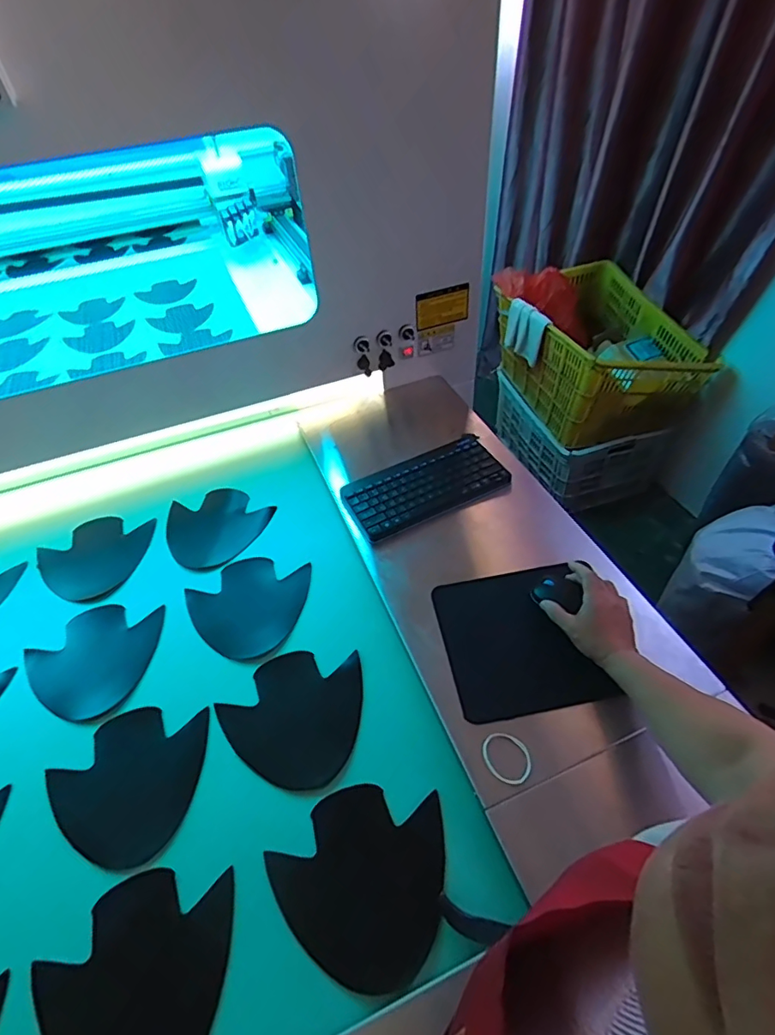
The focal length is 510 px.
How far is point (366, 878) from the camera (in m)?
0.553
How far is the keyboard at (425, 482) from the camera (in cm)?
89.7
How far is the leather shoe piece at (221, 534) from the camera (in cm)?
92.3
